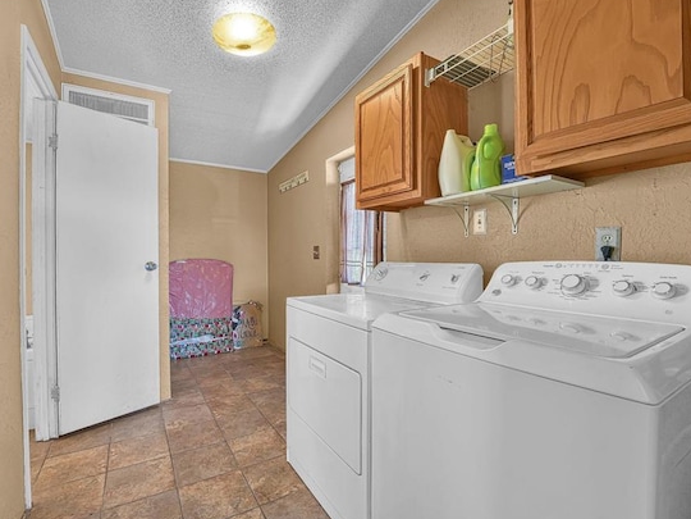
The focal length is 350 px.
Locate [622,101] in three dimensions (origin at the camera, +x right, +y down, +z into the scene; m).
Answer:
(0.72, -0.41, 0.95)

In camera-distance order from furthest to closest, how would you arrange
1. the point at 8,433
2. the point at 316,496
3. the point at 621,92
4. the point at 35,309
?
1. the point at 35,309
2. the point at 316,496
3. the point at 8,433
4. the point at 621,92

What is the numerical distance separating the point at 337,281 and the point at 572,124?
222 cm

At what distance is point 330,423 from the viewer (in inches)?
55.1

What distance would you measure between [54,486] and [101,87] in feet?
8.02

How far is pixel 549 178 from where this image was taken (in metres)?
1.21

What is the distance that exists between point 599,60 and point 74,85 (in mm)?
2932

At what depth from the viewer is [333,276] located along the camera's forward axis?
3048 millimetres

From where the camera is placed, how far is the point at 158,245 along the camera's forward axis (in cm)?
246

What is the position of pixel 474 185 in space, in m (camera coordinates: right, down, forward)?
(0.54, -0.31, 1.50)

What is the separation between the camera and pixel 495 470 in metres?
0.78

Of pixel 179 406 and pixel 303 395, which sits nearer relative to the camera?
pixel 303 395

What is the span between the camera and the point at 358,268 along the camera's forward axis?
290cm

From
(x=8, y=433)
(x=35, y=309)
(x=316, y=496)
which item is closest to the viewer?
(x=8, y=433)

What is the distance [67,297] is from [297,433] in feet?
5.23

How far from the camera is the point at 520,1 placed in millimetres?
1179

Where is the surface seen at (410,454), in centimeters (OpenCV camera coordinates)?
(18, 55, 101)

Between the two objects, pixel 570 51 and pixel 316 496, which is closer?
pixel 570 51

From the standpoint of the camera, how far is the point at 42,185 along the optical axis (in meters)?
1.94

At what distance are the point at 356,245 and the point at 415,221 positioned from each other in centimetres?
89

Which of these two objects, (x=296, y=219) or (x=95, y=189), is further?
(x=296, y=219)

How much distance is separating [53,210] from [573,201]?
2.64 m

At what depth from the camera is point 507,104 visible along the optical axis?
1.61m
